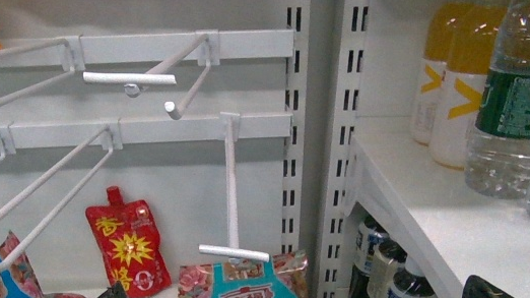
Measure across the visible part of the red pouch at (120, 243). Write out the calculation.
Real size ≈ 8.9 cm
Endpoints: (100, 251), (158, 231)
Apparent size = √((158 − 100)² + (251 − 231)²) = 61 px
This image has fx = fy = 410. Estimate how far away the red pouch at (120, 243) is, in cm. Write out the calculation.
Depth = focal length × real size ÷ apparent size = 410 × 8.9 ÷ 61 = 59.8 cm
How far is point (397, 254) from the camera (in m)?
0.501
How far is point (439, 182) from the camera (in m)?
0.420
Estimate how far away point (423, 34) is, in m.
0.496
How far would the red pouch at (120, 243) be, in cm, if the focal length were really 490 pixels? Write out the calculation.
Depth = focal length × real size ÷ apparent size = 490 × 8.9 ÷ 61 = 71.5 cm
